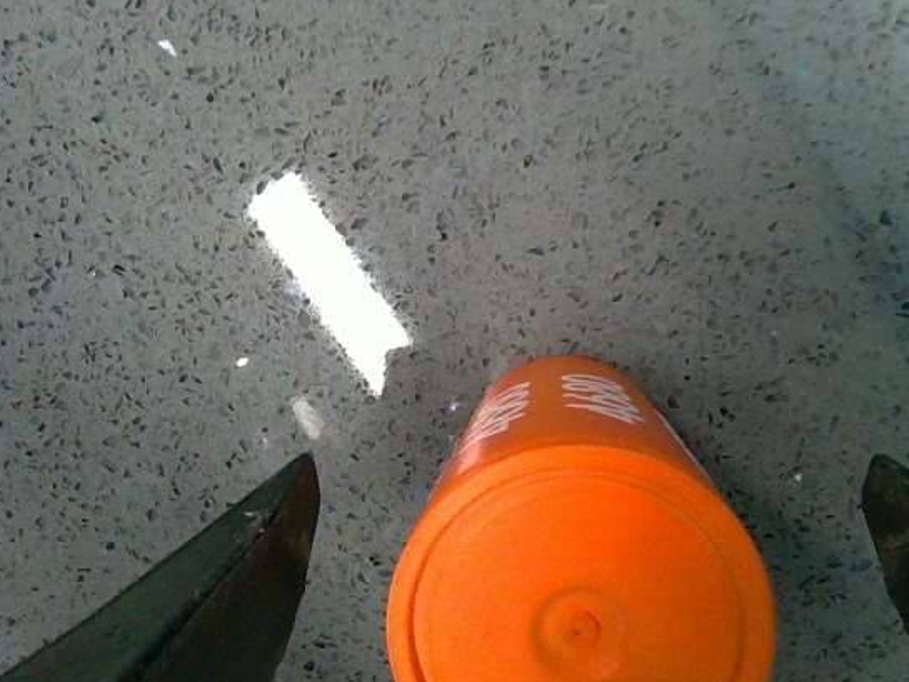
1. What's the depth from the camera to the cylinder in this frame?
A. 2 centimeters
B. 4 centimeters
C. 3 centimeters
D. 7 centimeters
D
